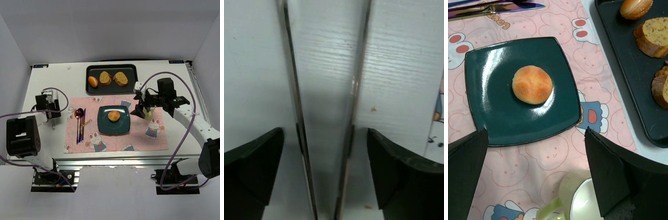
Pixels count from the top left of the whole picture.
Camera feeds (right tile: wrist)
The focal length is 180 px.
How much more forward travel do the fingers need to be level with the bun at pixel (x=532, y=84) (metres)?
That'd be 0.134 metres.
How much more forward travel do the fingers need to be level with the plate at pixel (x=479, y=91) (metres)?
That'd be 0.137 metres.
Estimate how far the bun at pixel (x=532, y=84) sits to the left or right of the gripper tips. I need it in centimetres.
Roughly 1.3 centimetres left.
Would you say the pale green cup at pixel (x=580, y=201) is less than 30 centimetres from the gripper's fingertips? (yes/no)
yes
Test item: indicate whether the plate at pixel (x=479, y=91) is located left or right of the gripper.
Hmm, left.
